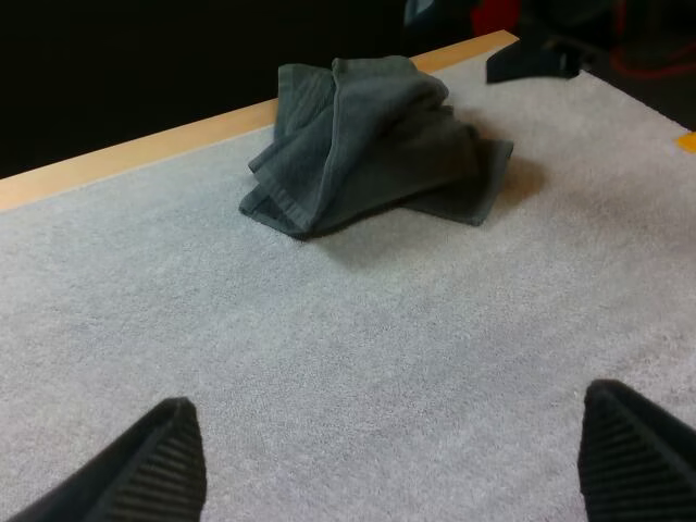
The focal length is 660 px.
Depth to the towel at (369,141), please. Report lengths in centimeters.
60.9 cm
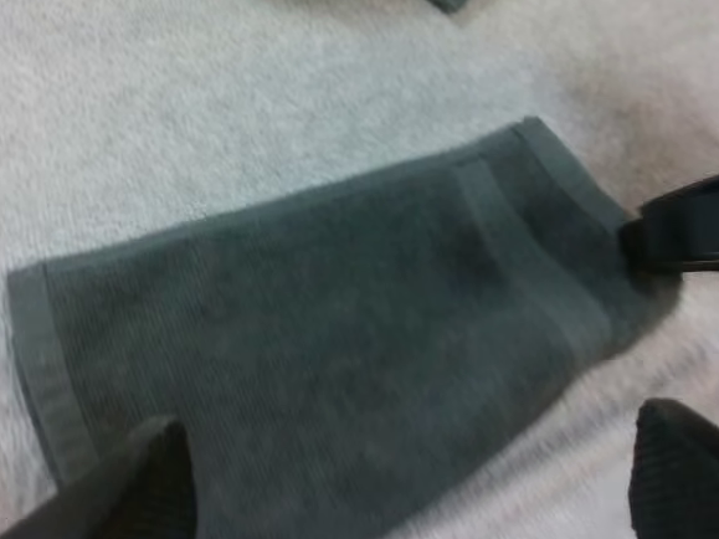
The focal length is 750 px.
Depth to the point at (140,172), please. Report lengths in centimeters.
32.9 cm
